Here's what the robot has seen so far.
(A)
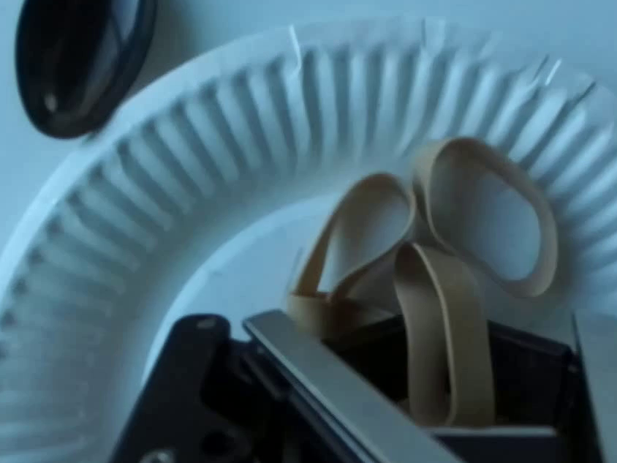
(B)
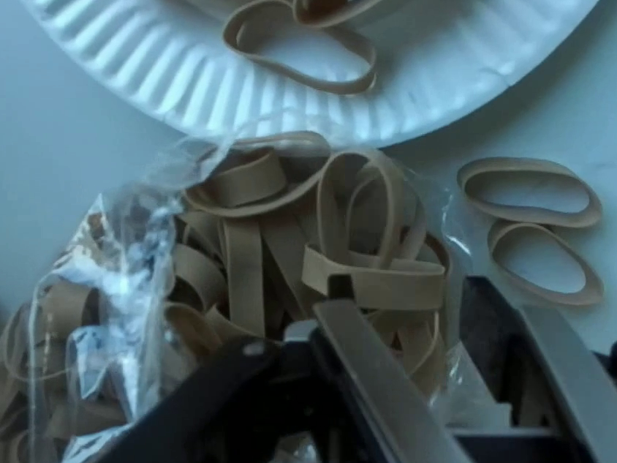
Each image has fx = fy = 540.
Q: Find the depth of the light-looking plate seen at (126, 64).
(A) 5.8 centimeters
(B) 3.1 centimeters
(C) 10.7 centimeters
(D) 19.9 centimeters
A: (D)
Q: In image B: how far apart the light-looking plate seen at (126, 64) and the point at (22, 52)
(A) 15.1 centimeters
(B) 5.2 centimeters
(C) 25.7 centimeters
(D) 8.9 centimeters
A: (B)
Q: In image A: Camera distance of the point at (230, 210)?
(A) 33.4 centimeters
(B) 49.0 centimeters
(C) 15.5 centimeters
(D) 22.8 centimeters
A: (C)
